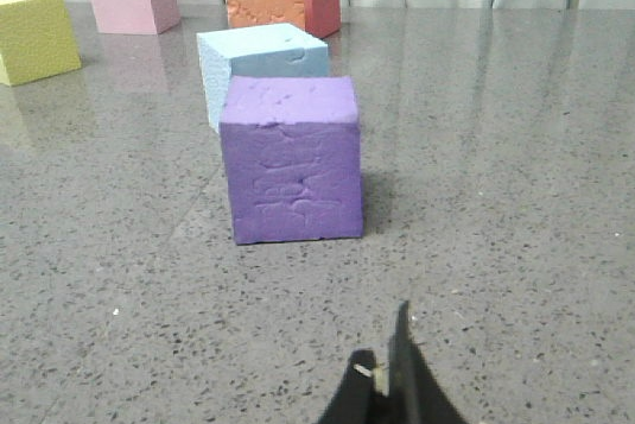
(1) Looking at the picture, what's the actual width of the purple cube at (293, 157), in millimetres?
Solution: 58 millimetres
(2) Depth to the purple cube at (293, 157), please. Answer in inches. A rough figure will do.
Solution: 10 inches
